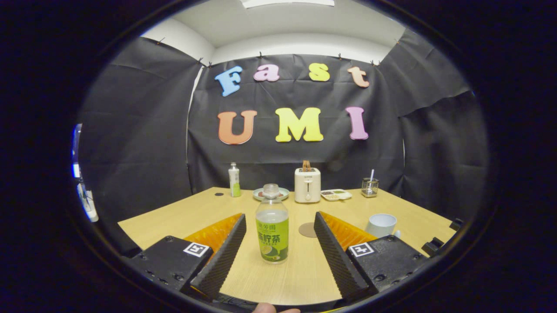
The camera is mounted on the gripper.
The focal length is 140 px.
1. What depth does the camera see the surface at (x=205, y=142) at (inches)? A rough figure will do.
36 in
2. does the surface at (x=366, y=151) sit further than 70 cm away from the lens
yes
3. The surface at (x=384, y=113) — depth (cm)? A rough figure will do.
89 cm
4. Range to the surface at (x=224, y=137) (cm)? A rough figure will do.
96 cm
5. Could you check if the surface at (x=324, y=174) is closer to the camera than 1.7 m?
yes
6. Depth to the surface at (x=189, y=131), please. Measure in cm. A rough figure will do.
88 cm
